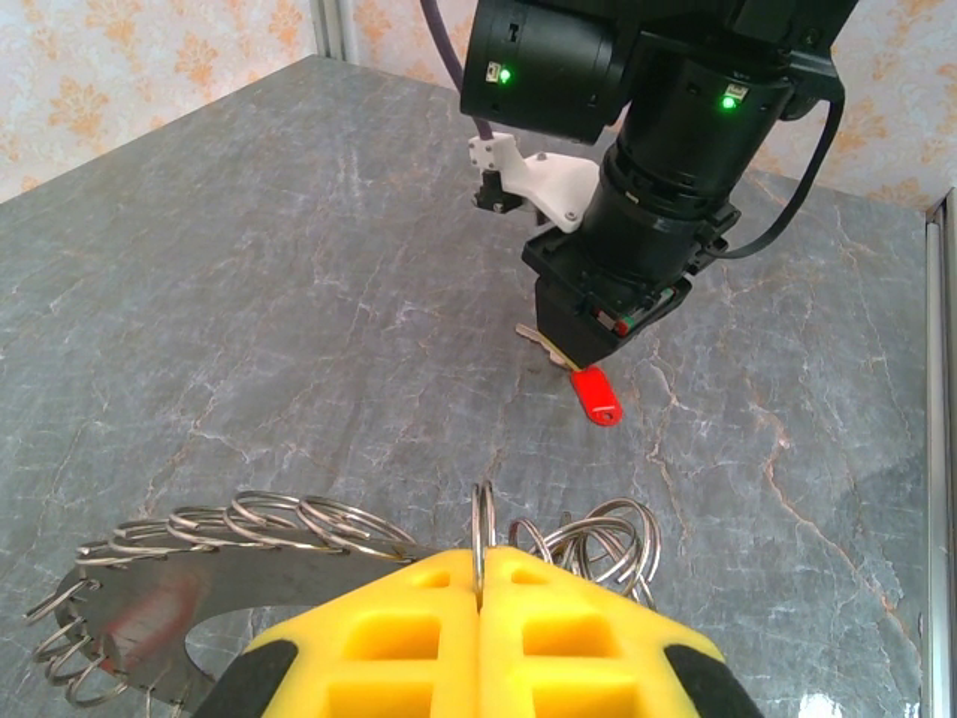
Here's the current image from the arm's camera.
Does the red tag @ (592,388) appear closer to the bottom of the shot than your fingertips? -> no
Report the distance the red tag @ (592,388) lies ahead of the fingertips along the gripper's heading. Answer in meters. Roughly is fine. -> 0.25
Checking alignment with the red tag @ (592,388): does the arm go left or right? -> right
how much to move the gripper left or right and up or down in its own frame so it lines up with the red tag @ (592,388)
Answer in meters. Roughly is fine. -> 0.07 right, 0.10 down
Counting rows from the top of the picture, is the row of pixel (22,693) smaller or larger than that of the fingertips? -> larger
